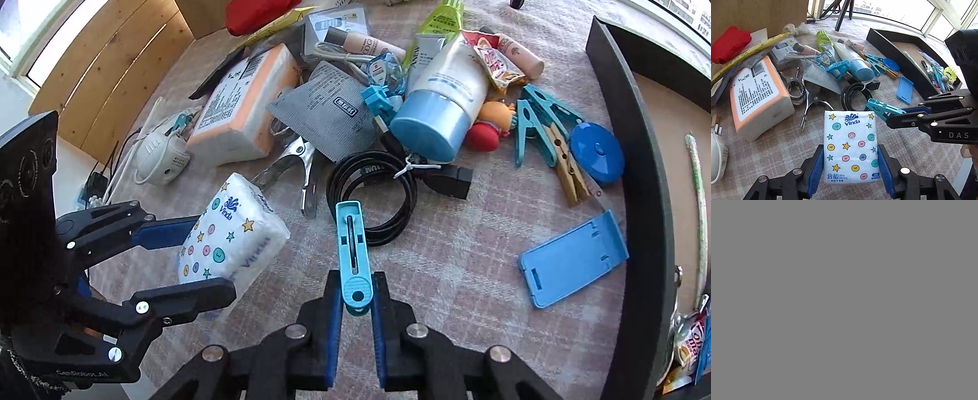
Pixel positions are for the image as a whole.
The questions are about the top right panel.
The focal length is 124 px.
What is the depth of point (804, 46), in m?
0.19
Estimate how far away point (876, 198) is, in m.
0.14
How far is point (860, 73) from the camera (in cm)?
19.5
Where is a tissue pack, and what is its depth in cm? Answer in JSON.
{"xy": [850, 147], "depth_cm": 10.9}
